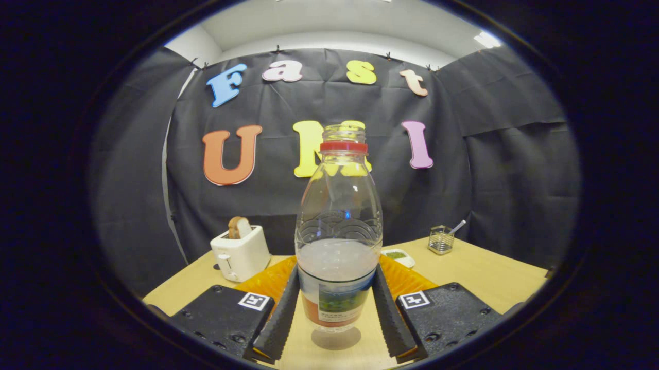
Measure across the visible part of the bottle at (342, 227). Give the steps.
Real span: about 5.5 cm
Edge pixels: (296, 226), (382, 228)
Span in the image = sqrt((382 - 296)^2 + (228 - 226)^2) = 86 px
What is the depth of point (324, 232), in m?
0.093
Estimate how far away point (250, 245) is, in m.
0.429
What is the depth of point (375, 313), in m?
0.271
